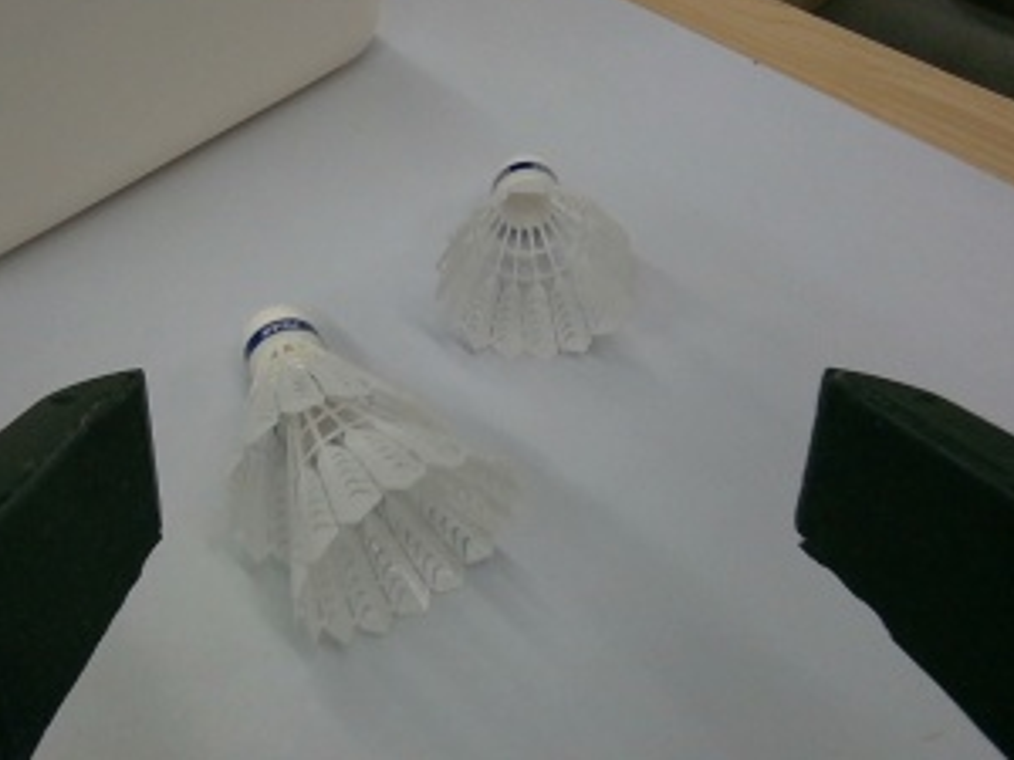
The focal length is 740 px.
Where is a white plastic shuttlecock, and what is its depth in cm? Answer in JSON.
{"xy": [539, 261], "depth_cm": 25.6}
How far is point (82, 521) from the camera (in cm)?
7.7
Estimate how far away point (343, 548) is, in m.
0.21
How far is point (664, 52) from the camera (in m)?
0.35
